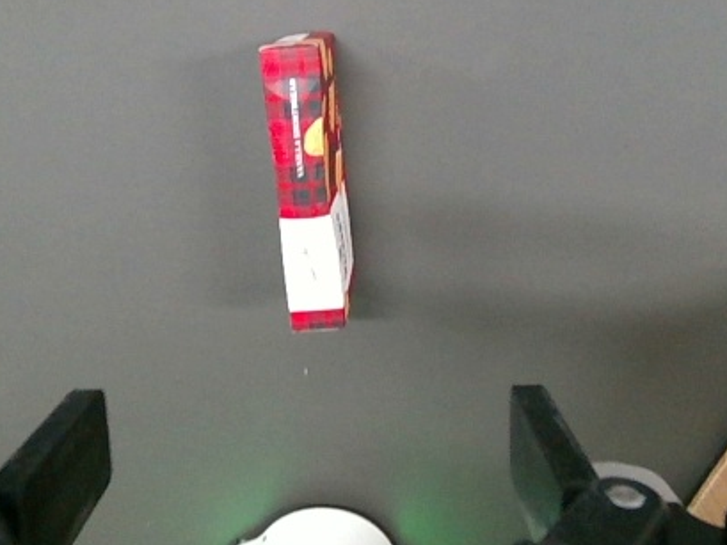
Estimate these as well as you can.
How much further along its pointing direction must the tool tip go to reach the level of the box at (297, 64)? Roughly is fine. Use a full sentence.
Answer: The fingertips would draw level with the box at (297, 64) after a forward move of 326 millimetres.
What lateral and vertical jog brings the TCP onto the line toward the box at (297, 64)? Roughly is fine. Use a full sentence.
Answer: Aiming the tool tip at the box at (297, 64) without moving forward requires 25 millimetres to the left and 72 millimetres up.
